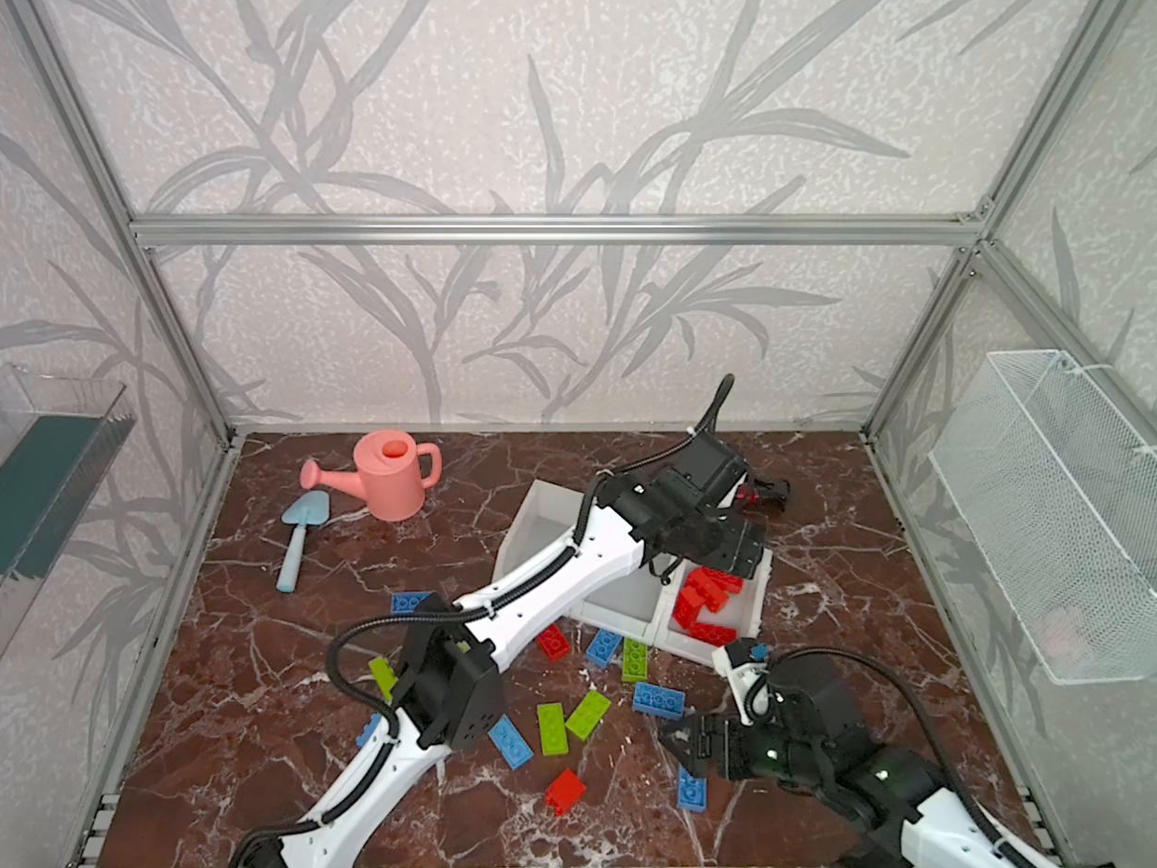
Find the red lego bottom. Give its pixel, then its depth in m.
(567, 788), 0.817 m
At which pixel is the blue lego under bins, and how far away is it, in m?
(601, 648), 0.942 m
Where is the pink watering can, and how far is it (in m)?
(394, 473), 1.026 m
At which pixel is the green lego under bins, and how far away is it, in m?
(635, 651), 0.939 m
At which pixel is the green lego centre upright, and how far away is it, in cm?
(552, 728), 88.5 cm
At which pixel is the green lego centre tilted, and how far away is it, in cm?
(585, 714), 89.1 cm
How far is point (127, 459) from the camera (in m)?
1.000
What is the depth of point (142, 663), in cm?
99.9
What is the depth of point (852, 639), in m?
0.972
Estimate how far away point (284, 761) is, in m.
0.863
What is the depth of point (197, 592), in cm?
102.3
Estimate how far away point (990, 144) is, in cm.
89.2
